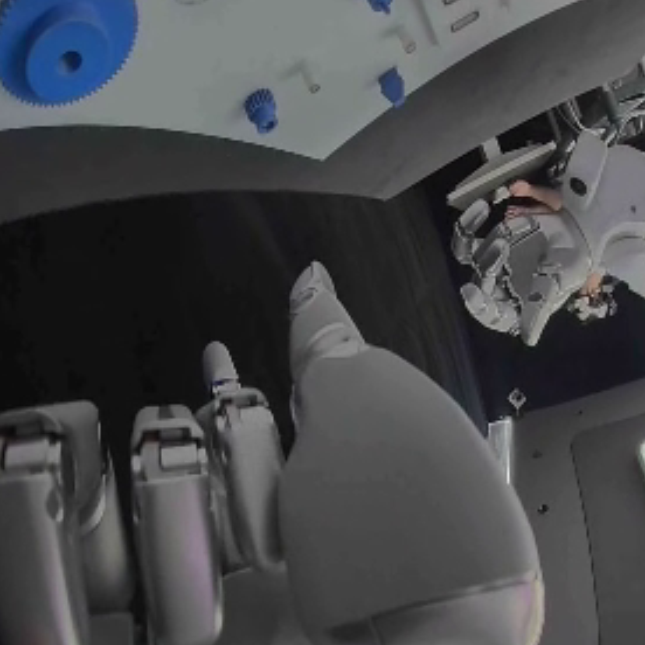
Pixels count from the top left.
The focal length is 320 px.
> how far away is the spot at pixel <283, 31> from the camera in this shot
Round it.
6 in.
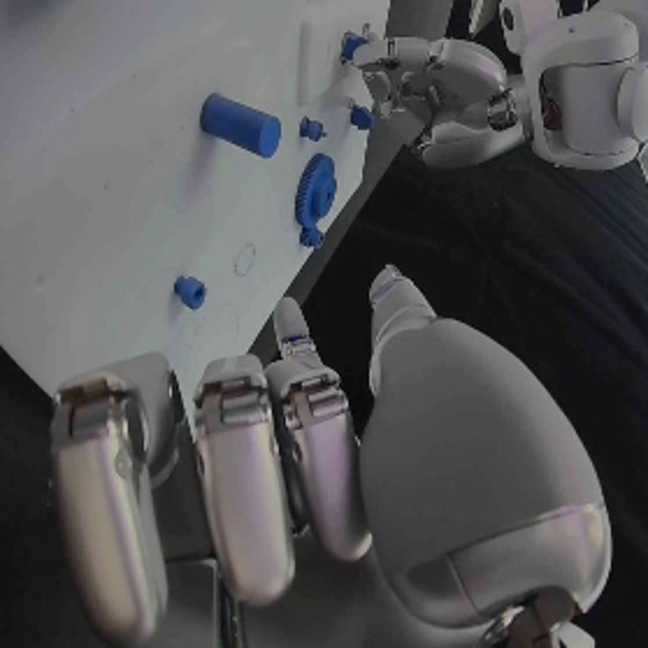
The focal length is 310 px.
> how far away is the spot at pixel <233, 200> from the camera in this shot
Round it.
8 in.
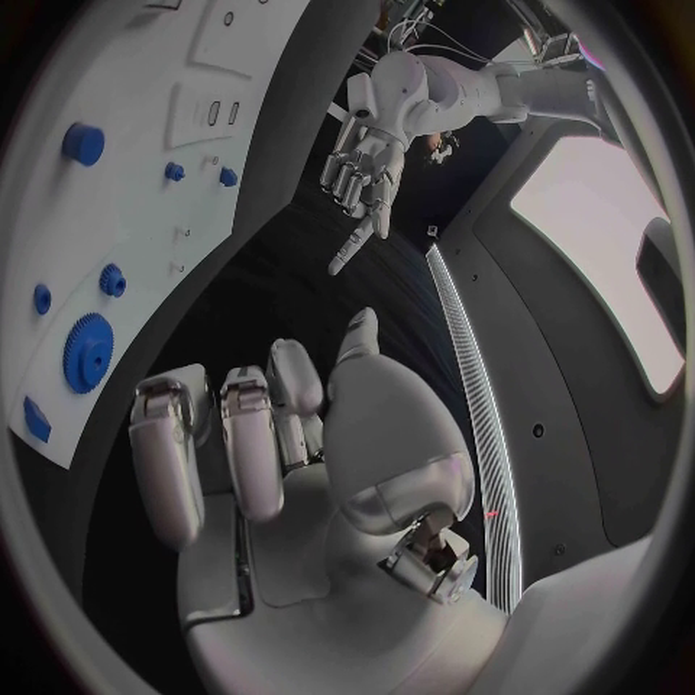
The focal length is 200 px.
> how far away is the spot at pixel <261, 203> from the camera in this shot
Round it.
16 in.
